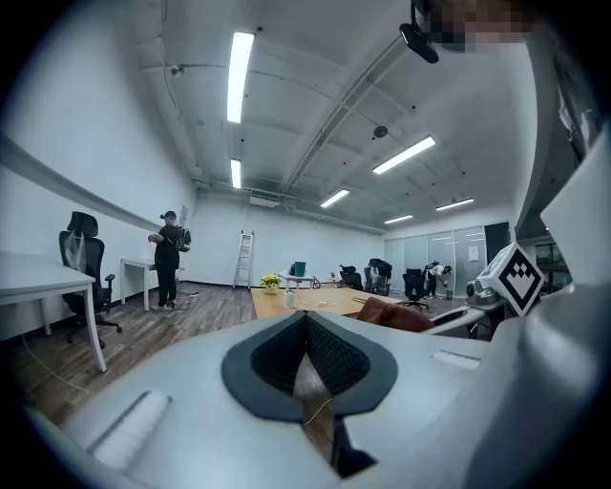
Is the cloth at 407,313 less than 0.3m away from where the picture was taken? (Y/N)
Y
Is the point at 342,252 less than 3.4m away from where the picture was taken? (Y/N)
N
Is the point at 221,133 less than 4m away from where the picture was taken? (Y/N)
Y
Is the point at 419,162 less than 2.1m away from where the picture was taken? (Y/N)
N
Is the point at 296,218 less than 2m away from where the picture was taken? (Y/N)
N
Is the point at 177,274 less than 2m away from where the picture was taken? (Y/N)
N
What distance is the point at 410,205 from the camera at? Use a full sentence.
Along the camera's viewing axis, the point at 410,205 is 5.32m out.
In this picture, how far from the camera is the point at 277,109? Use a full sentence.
Along the camera's viewing axis, the point at 277,109 is 1.90m out.
